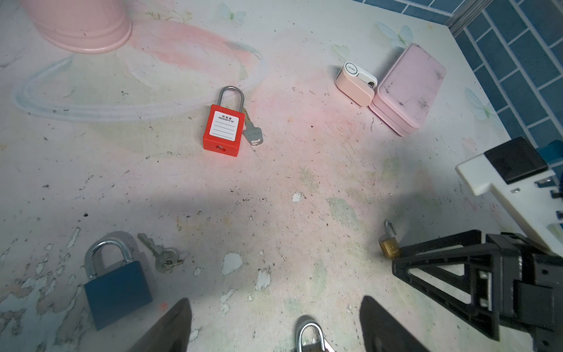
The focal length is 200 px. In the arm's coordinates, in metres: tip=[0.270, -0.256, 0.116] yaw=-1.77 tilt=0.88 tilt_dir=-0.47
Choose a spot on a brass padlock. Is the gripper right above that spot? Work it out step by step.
Brass padlock: at (390, 246)
Going straight down, the gripper lands at: (237, 291)
Gap right in the picture ≈ 0.183 m
Gap up in the picture ≈ 0.042 m
Picture right, in the arm's axes = (cos(yaw), sin(yaw)) = (cos(-1.77), sin(-1.77)) = (-0.198, -0.980)
Picture up, in the arm's axes = (-sin(yaw), cos(yaw)) = (0.980, -0.198)
Move = gap right · picture right + gap up · picture up = 0.183 · (-0.198, -0.980) + 0.042 · (0.980, -0.198) = (0.005, -0.188) m
Goal = tip + move = (0.270, -0.256) + (0.005, -0.188) = (0.275, -0.444) m
Distance to move = √(0.005² + (-0.188)²) = 0.188 m
Lined up (within 0.02 m)? 0.188 ≥ 0.02, so no
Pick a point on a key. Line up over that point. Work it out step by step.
Key: at (253, 132)
Going straight down, the gripper lands at: (237, 291)
Gap right in the picture ≈ 0.009 m
Gap up in the picture ≈ 0.169 m
Picture right, in the arm's axes = (cos(yaw), sin(yaw)) = (cos(-1.77), sin(-1.77)) = (-0.198, -0.980)
Picture up, in the arm's axes = (-sin(yaw), cos(yaw)) = (0.980, -0.198)
Move = gap right · picture right + gap up · picture up = 0.009 · (-0.198, -0.980) + 0.169 · (0.980, -0.198) = (0.164, -0.042) m
Goal = tip + move = (0.270, -0.256) + (0.164, -0.042) = (0.434, -0.298) m
Distance to move = √(0.164² + (-0.042)²) = 0.169 m
Lined up before the move (within 0.02 m)? 0.169 ≥ 0.02, so no
